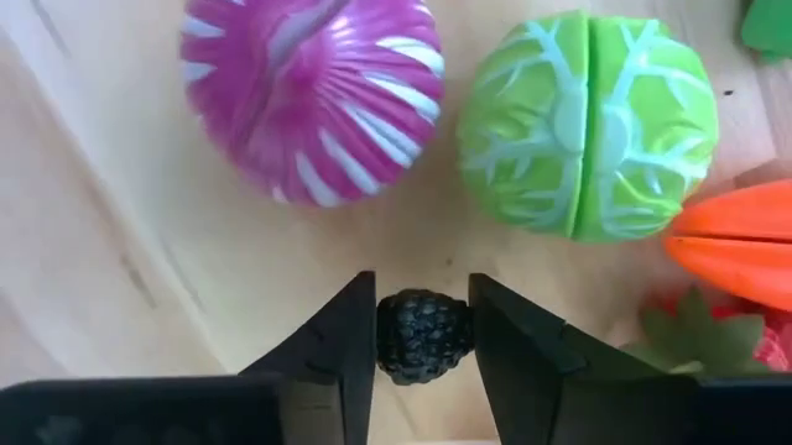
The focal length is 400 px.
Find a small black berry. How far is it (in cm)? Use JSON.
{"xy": [422, 336], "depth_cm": 9.7}
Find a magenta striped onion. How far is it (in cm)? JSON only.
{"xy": [309, 100], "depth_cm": 6.8}
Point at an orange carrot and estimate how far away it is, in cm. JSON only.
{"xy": [743, 246], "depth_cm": 9.3}
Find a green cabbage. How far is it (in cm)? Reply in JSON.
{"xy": [588, 124], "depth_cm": 7.3}
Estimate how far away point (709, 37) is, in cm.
10.7
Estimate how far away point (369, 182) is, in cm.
8.1
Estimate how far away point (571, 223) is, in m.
0.081
